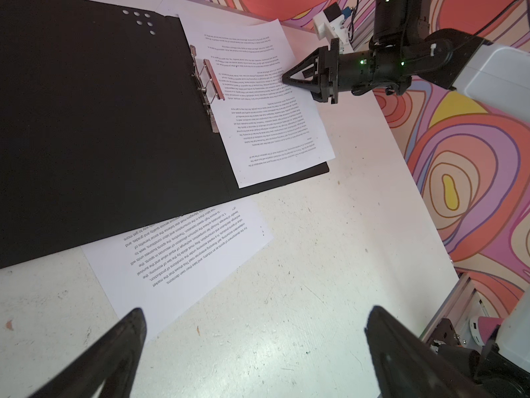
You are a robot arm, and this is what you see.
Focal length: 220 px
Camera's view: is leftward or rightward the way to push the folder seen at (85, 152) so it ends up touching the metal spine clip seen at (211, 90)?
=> Rightward.
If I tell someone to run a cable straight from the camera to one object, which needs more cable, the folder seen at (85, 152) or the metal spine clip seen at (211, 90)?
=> The metal spine clip.
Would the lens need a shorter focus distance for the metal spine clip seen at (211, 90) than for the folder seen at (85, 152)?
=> No.
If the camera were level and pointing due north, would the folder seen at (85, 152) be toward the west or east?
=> West.
